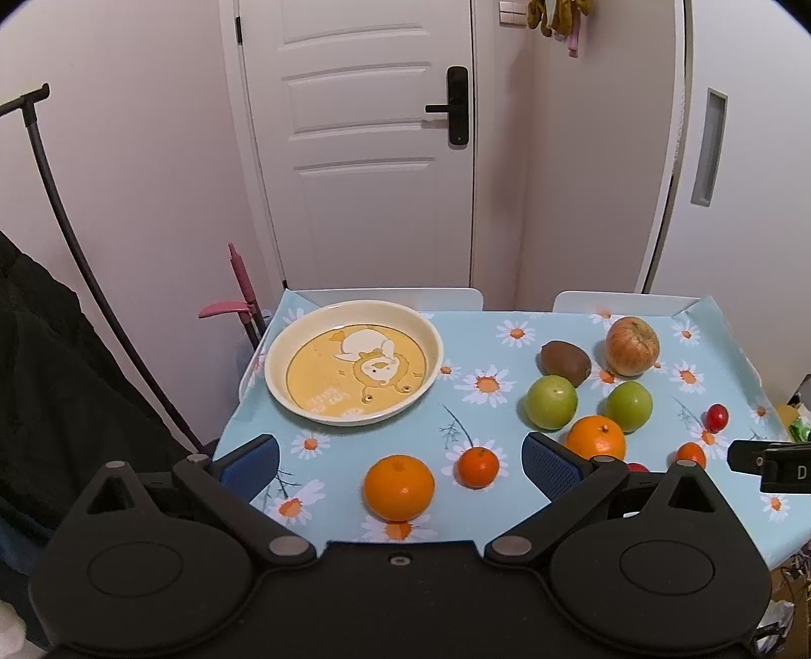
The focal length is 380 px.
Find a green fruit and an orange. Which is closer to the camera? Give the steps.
Green fruit: at (550, 403), depth ≈ 34.0 cm
Orange: at (398, 486), depth ≈ 28.6 cm
Comparison: 28.6 < 34.0
Closer to the camera: orange
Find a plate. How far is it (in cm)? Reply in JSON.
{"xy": [353, 362], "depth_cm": 44.7}
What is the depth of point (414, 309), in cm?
52.0
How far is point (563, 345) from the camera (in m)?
0.41
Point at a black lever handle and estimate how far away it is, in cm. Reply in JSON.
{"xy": [457, 74], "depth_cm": 94.1}
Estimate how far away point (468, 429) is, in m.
0.37
